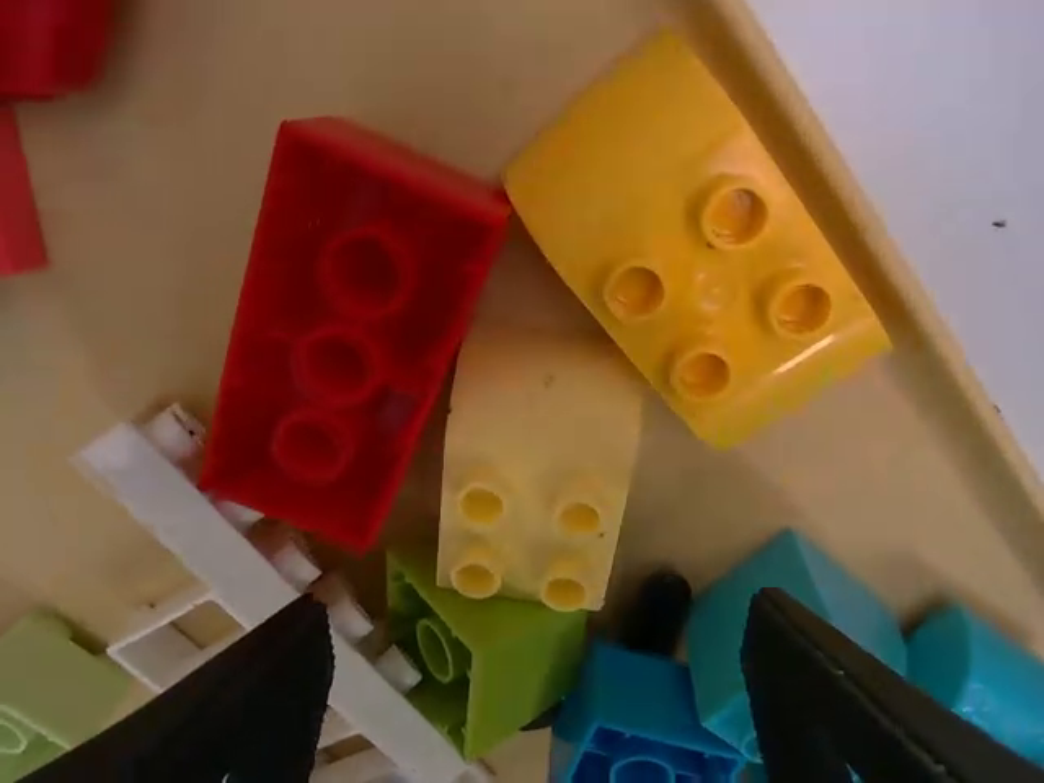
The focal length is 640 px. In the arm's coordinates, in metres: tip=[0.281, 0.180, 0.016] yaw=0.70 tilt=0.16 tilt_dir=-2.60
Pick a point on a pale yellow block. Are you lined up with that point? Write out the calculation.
Pale yellow block: pixel (540, 410)
Spot straight below the gripper: (557, 539)
Error right in the image ≈ -0.003 m
Error up in the image ≈ 0.024 m
Image right, in the arm's axes = (cos(yaw), sin(yaw)) = (cos(0.70), sin(0.70)) = (0.765, 0.644)
Image up, in the arm's axes = (-sin(yaw), cos(yaw)) = (-0.644, 0.765)
Move = error right · image right + error up · image up = -0.003 · (0.765, 0.644) + 0.024 · (-0.644, 0.765) = (-0.018, 0.016) m
New position = tip + move = (0.281, 0.180) + (-0.018, 0.016) = (0.263, 0.196) m
Length of the move = √((-0.018)² + 0.016²) = 0.024 m
Lined up (within 0.02 m)? 0.024 ≥ 0.02, so no
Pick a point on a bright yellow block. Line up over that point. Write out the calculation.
Bright yellow block: pixel (669, 180)
Spot straight below the gripper: (557, 539)
Error right in the image ≈ 0.015 m
Error up in the image ≈ 0.062 m
Image right, in the arm's axes = (cos(yaw), sin(yaw)) = (cos(0.70), sin(0.70)) = (0.765, 0.644)
Image up, in the arm's axes = (-sin(yaw), cos(yaw)) = (-0.644, 0.765)
Move = error right · image right + error up · image up = 0.015 · (0.765, 0.644) + 0.062 · (-0.644, 0.765) = (-0.028, 0.057) m
New position = tip + move = (0.281, 0.180) + (-0.028, 0.057) = (0.253, 0.237) m
Length of the move = √((-0.028)² + 0.057²) = 0.064 m
Lined up before the move (within 0.02 m)? 0.064 ≥ 0.02, so no
